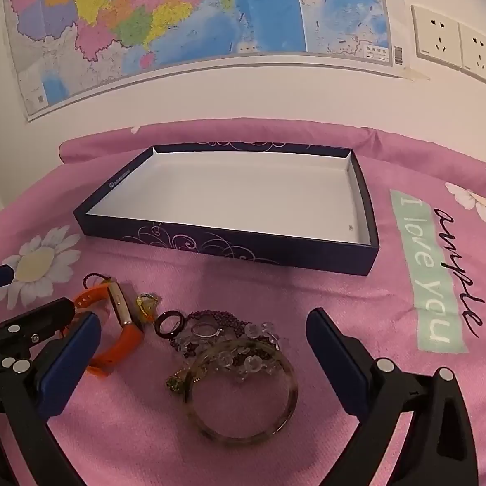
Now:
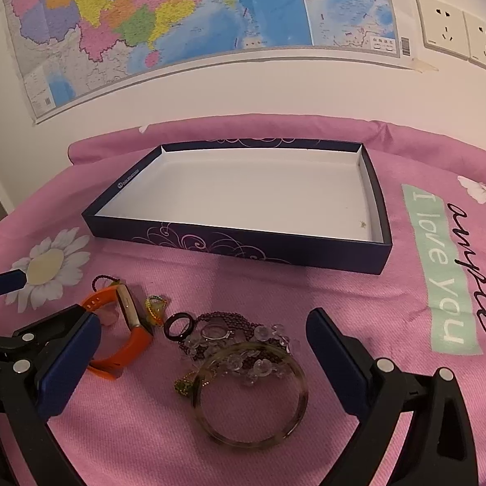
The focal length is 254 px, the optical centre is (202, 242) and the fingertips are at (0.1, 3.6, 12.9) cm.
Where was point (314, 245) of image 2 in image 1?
[303, 246]
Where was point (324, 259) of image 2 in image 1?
[313, 261]
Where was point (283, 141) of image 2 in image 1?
[273, 145]
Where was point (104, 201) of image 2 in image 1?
[95, 200]
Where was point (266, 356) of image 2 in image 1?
[257, 353]
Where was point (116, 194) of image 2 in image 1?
[108, 193]
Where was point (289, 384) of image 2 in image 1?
[279, 380]
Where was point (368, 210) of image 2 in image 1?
[356, 214]
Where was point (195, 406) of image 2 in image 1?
[187, 402]
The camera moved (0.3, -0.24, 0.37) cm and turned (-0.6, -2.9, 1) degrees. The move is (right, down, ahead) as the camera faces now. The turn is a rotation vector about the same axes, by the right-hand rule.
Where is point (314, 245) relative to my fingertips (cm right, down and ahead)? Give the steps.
In image 1: (303, 246)
Lens distortion: small
Corrected for the turn = (303, 246) rotated by (0.6, 2.9, -1) degrees = (318, 241)
Parallax in x = 318 - 314 = 4 px, too small to triangulate
Depth by eye ~ 16.3 cm
Right of the camera ~ 7.7 cm
Down from the camera ~ 0.2 cm
Offset = (right, down, depth) - fingertips = (7.7, 0.2, 16.3) - (0.1, 3.6, 12.9) = (7.6, -3.4, 3.4) cm
Is that point where the fingertips would close? no
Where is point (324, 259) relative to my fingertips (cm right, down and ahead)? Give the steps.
In image 1: (313, 261)
Lens distortion: too large to triangulate
Depth by eye ~ 16.8 cm
Right of the camera ~ 8.8 cm
Down from the camera ~ 1.2 cm
Offset = (right, down, depth) - fingertips = (8.8, 1.2, 16.8) - (0.1, 3.6, 12.9) = (8.7, -2.4, 3.9) cm
Is that point where the fingertips would close? no
